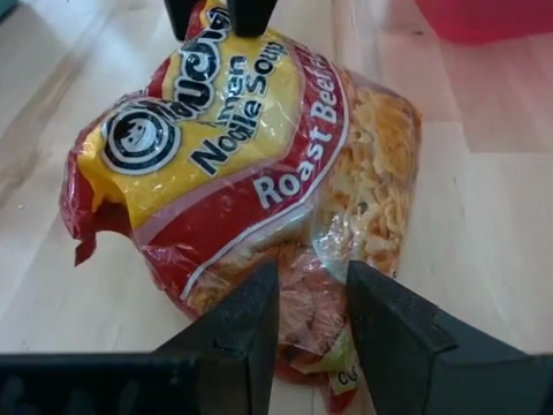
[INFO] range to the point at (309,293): 103 millimetres.
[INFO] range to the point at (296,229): 106 millimetres.
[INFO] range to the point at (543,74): 175 millimetres.
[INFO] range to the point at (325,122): 117 millimetres.
